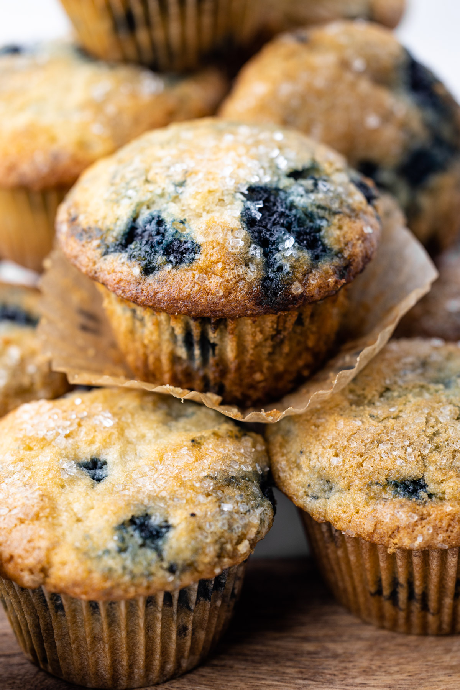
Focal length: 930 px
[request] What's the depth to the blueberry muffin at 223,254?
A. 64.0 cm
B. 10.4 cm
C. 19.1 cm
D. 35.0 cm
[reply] C
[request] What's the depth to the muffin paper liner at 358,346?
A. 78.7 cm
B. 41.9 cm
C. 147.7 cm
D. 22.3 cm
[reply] D
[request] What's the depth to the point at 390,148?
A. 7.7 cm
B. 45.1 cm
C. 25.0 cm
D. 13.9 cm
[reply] C
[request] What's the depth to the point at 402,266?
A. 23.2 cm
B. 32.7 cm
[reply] A
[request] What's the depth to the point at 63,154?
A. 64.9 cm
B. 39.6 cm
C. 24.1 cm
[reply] C
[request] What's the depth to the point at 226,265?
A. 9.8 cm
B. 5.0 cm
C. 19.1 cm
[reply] C
